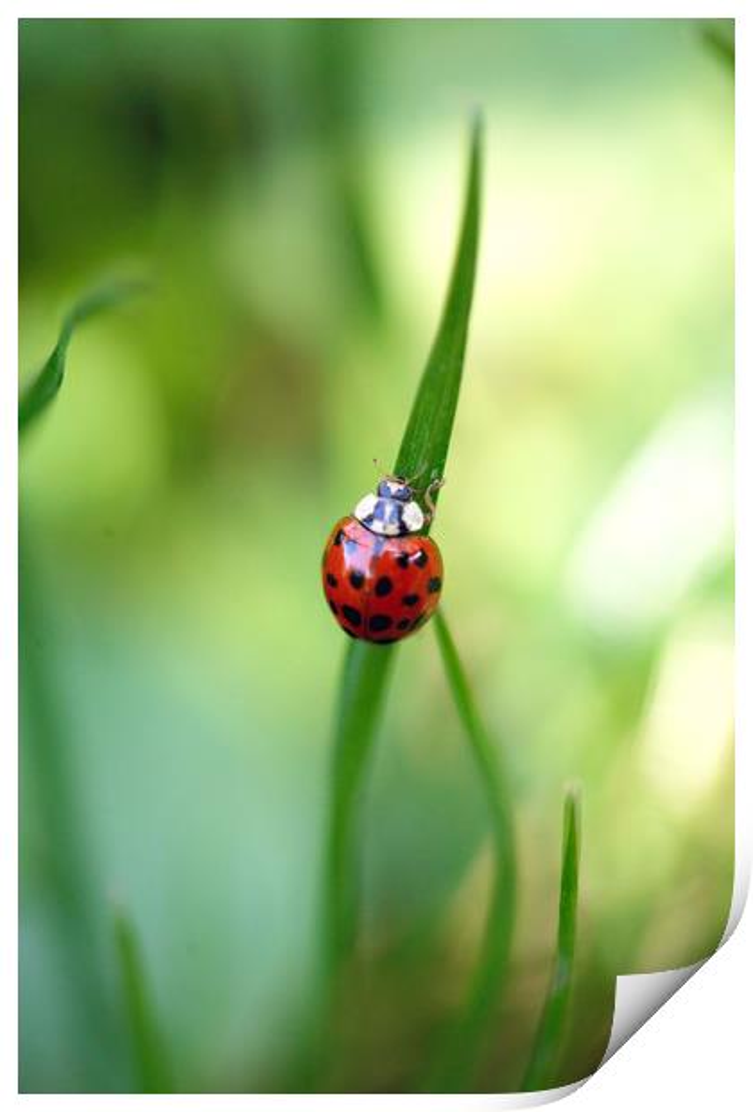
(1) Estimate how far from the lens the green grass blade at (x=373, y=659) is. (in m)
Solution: 0.092 m
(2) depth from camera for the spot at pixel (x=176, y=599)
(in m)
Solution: 0.093 m
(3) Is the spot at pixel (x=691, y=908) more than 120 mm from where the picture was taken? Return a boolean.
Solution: False
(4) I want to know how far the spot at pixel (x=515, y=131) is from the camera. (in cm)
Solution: 9.1 cm
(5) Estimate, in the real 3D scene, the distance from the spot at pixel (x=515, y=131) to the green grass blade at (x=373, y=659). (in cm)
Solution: 2.4 cm
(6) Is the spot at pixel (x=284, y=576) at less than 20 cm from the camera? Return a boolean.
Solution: True
